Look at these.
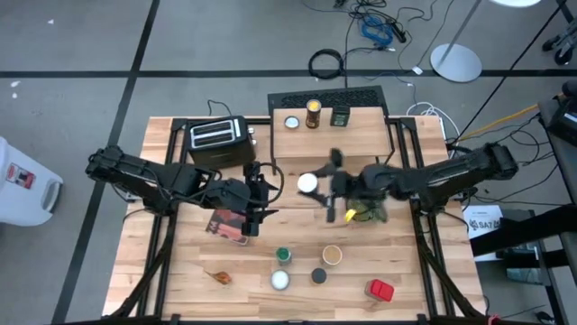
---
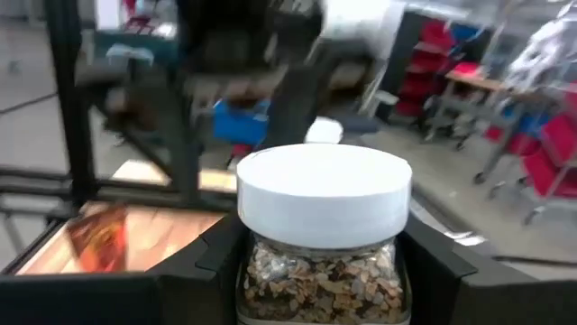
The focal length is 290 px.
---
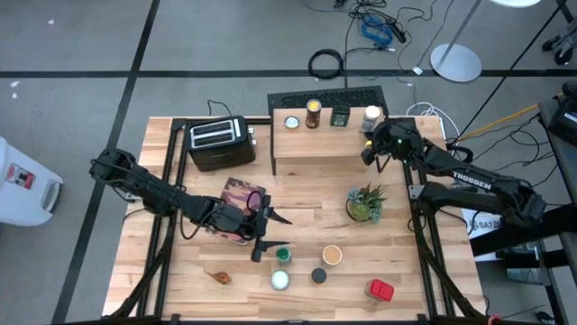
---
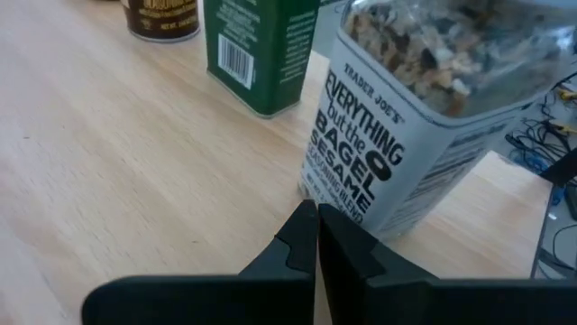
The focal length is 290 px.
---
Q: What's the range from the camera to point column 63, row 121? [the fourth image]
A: 14 cm.
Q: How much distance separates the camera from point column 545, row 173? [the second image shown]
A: 242 cm.
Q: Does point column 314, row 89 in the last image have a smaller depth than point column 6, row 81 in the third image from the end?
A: Yes.
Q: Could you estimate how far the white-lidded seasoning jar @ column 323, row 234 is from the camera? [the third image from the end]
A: 6 cm.
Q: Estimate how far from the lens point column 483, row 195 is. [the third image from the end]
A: 279 cm.
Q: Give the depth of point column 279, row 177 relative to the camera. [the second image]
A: 7 cm.
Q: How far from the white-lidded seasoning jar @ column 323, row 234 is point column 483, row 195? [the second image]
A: 332 cm.
